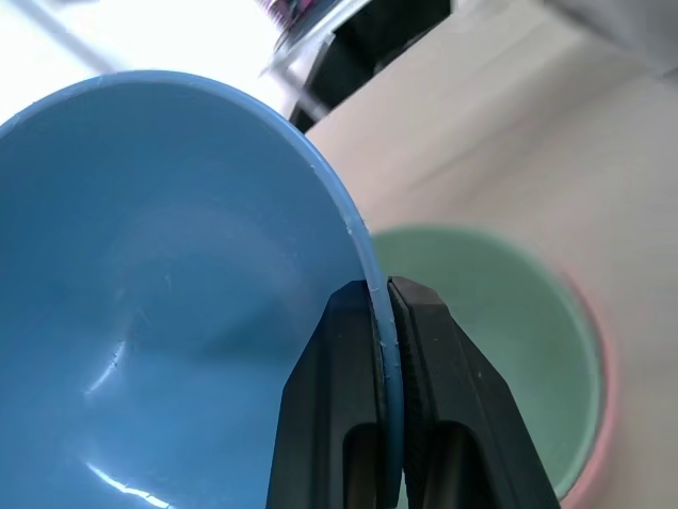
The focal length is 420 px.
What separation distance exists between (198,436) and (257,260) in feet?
0.189

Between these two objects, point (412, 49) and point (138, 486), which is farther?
point (412, 49)

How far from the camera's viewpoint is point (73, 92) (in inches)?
3.74

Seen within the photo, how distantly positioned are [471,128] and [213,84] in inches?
11.71

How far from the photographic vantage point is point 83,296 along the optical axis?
13.5cm

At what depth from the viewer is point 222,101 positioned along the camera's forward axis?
0.084m

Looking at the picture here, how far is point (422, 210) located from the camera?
32.0cm

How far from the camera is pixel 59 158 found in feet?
0.362

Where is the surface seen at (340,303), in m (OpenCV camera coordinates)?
(0.000, 0.009, 0.075)

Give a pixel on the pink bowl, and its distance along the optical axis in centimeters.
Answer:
(610,400), 14.6 centimeters

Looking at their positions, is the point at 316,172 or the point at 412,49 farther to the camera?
the point at 412,49

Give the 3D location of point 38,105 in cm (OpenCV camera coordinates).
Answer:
(-7.0, -3.5, 9.8)

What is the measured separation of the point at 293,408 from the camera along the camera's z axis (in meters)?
0.061

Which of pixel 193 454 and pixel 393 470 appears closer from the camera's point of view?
pixel 393 470

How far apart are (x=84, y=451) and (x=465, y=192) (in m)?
0.259

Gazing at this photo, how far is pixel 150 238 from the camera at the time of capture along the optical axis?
128 mm

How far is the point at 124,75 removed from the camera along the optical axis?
0.296 ft
